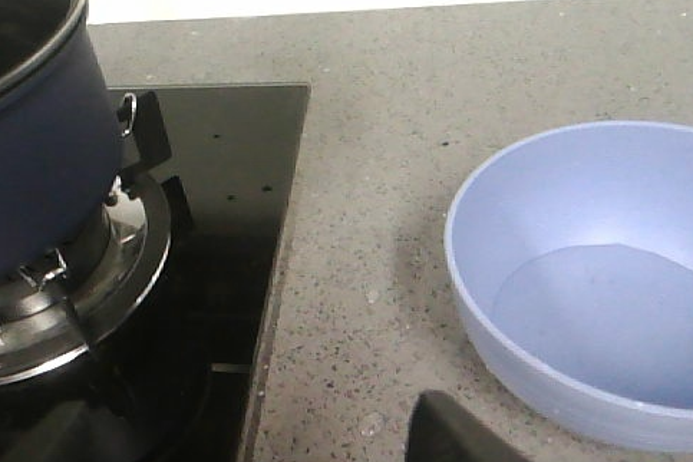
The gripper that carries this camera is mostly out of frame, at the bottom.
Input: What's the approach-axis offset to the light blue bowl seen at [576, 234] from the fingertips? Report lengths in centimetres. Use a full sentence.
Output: Projected onto the approach axis, the distance from the fingertips to the light blue bowl seen at [576, 234] comes to 22.6 cm.
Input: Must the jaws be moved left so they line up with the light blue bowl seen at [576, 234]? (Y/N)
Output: N
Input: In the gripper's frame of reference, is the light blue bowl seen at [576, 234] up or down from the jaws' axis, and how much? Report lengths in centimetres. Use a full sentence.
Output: The up/down offset of the light blue bowl seen at [576, 234] from the tool axis, in the gripper's frame, is 4.0 cm down.
